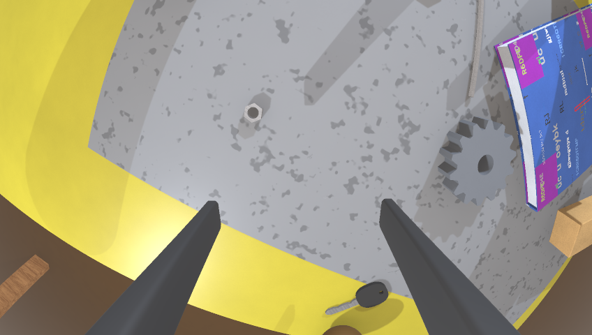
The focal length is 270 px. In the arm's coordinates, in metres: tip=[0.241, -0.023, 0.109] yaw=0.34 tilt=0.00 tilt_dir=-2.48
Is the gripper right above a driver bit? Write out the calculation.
Driver bit: at (477, 49)
Where the gripper would land: (299, 178)
Offset right in the image ≈ 0.112 m
Offset up in the image ≈ 0.085 m
Image right, in the arm's axes = (cos(yaw), sin(yaw)) = (cos(0.34), sin(0.34)) = (0.943, 0.333)
Image up, in the arm's axes = (-sin(yaw), cos(yaw)) = (-0.333, 0.943)
Move = offset right * image right + offset up * image up = 0.112 * (0.943, 0.333) + 0.085 * (-0.333, 0.943) = (0.077, 0.117) m
Target = tip + move = (0.241, -0.023) + (0.077, 0.117) = (0.318, 0.094) m
Distance to move = sqrt(0.077^2 + 0.117^2) = 0.140 m
Lined up (within 0.02 m)? 0.140 >= 0.02, so no
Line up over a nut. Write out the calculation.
Nut: at (249, 116)
Where the gripper would land: (299, 178)
Offset right in the image ≈ -0.028 m
Offset up in the image ≈ 0.038 m
Image right, in the arm's axes = (cos(yaw), sin(yaw)) = (cos(0.34), sin(0.34)) = (0.943, 0.333)
Image up, in the arm's axes = (-sin(yaw), cos(yaw)) = (-0.333, 0.943)
Move = offset right * image right + offset up * image up = -0.028 * (0.943, 0.333) + 0.038 * (-0.333, 0.943) = (-0.039, 0.027) m
Target = tip + move = (0.241, -0.023) + (-0.039, 0.027) = (0.202, 0.004) m
Distance to move = sqrt((-0.039)^2 + 0.027^2) = 0.047 m
Lined up to begin with (within 0.02 m)? 0.047 >= 0.02, so no
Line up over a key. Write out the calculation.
Key: at (364, 297)
Where the gripper would land: (299, 178)
Offset right in the image ≈ 0.049 m
Offset up in the image ≈ -0.098 m
Image right, in the arm's axes = (cos(yaw), sin(yaw)) = (cos(0.34), sin(0.34)) = (0.943, 0.333)
Image up, in the arm's axes = (-sin(yaw), cos(yaw)) = (-0.333, 0.943)
Move = offset right * image right + offset up * image up = 0.049 * (0.943, 0.333) + (-0.098) * (-0.333, 0.943) = (0.079, -0.076) m
Target = tip + move = (0.241, -0.023) + (0.079, -0.076) = (0.320, -0.099) m
Distance to move = sqrt(0.079^2 + (-0.076)^2) = 0.110 m
Lined up to begin with (within 0.02 m)? 0.110 >= 0.02, so no
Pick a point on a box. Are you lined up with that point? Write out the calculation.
Box: at (573, 227)
Where the gripper would land: (299, 178)
Offset right in the image ≈ 0.244 m
Offset up in the image ≈ -0.044 m
Image right, in the arm's axes = (cos(yaw), sin(yaw)) = (cos(0.34), sin(0.34)) = (0.943, 0.333)
Image up, in the arm's axes = (-sin(yaw), cos(yaw)) = (-0.333, 0.943)
Move = offset right * image right + offset up * image up = 0.244 * (0.943, 0.333) + (-0.044) * (-0.333, 0.943) = (0.245, 0.040) m
Target = tip + move = (0.241, -0.023) + (0.245, 0.040) = (0.486, 0.017) m
Distance to move = sqrt(0.245^2 + 0.040^2) = 0.248 m
Lined up (within 0.02 m)? 0.248 >= 0.02, so no
